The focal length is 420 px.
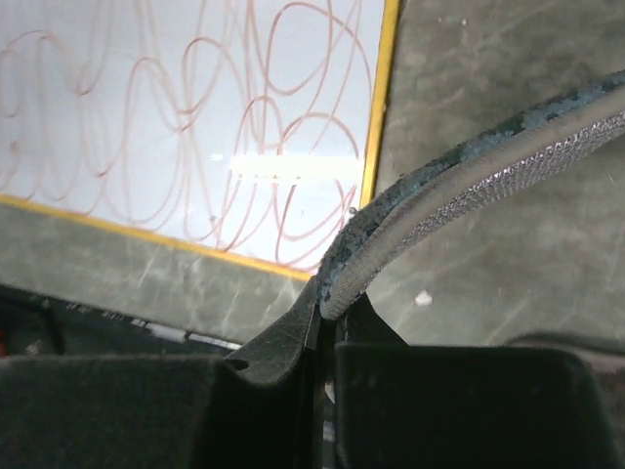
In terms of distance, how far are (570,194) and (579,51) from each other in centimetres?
6.5

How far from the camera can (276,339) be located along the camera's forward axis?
0.089m

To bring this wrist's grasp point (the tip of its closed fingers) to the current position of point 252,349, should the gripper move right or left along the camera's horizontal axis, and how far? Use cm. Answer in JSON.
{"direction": "left", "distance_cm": 2.1}

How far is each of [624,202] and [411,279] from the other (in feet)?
0.379

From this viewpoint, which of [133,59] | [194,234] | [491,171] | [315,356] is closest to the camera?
[315,356]

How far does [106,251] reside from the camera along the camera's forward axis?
0.328 metres

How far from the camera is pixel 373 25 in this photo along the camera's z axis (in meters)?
0.187

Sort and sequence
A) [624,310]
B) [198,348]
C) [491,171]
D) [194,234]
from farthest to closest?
[198,348] → [194,234] → [624,310] → [491,171]

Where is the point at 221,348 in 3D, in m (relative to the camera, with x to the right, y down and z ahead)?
(-0.069, 0.087, 0.333)

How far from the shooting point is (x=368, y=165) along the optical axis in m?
0.220

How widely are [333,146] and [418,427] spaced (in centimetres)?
20.1

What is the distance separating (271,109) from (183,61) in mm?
54

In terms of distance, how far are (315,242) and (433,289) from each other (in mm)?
75

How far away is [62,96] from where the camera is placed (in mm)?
270

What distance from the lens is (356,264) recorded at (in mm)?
107

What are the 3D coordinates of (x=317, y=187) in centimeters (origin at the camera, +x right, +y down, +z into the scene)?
(0.4, -2.6, 23.6)

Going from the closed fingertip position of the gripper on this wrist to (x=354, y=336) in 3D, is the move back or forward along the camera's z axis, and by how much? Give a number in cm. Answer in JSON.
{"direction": "back", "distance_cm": 6.1}

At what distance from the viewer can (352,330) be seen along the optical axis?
91 mm

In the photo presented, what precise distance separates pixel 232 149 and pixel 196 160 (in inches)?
1.05

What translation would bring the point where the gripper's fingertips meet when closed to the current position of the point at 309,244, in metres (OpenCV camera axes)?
(-0.011, -0.012, 0.107)

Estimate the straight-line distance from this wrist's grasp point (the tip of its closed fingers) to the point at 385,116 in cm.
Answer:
9.9

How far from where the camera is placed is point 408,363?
32 millimetres

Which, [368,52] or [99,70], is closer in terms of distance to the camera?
[368,52]

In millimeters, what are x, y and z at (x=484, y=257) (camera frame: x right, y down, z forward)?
(94, 13, 223)

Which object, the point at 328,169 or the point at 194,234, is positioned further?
the point at 194,234

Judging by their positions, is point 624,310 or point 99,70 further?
point 99,70

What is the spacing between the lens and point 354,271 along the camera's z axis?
0.107m
